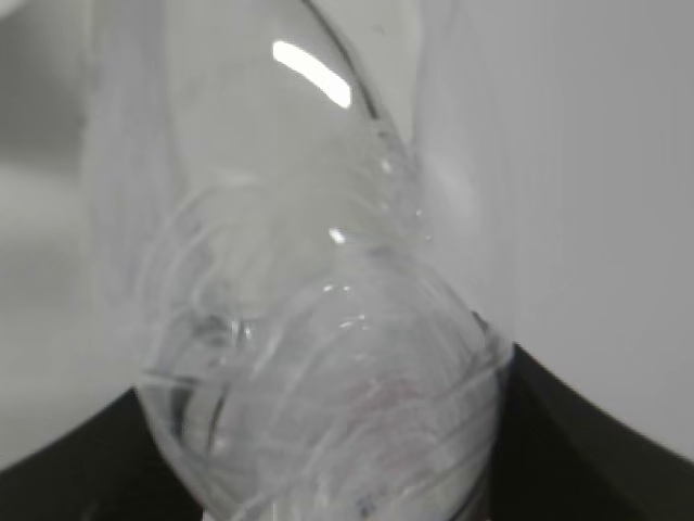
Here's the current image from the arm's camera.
How far away from the viewer does point <598, 342> sit?
[1] 5 cm
[2] 16 cm
[3] 29 cm
[4] 9 cm
Answer:
[3]
If I'm looking through this camera, how far away is point <536, 103>?
[1] 32 cm
[2] 70 cm
[3] 154 cm
[4] 15 cm
Answer:
[1]
Please tell me the depth of point <165, 126> as seen from the camera.
[1] 23 cm
[2] 32 cm
[3] 46 cm
Answer:
[1]
Find the depth of point <58, 278>.
[1] 44 cm
[2] 20 cm
Answer:
[2]
How far is point <510, 230> from me, looking through this camera?
[1] 32 cm
[2] 58 cm
[3] 105 cm
Answer:
[1]
What's the z-distance of point <178, 84> from the camera?
[1] 93 cm
[2] 23 cm
[3] 186 cm
[4] 46 cm
Answer:
[2]
the camera and point <540, 346> more than 62 cm apart?
[1] No
[2] Yes
Answer:
[1]
Please estimate how far point <536, 103> lies from point <598, 342>.
[1] 14 cm
[2] 20 cm
[3] 10 cm
[4] 29 cm
Answer:
[1]
